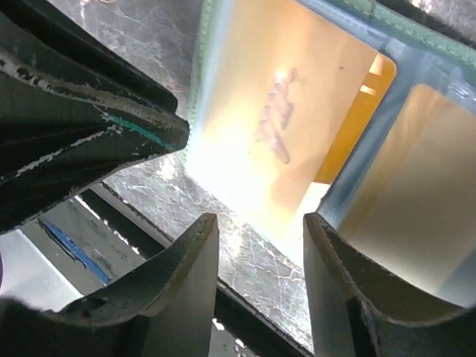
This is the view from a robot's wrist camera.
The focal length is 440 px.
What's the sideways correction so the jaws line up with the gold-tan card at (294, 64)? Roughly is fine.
Roughly 0.01 metres right.
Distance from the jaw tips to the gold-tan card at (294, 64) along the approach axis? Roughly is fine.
0.03 metres along the approach axis.
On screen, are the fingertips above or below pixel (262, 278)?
The fingertips appear above pixel (262, 278) in the picture.
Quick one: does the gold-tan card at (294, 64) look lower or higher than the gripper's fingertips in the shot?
In the shot, the gold-tan card at (294, 64) appears higher than the gripper's fingertips.
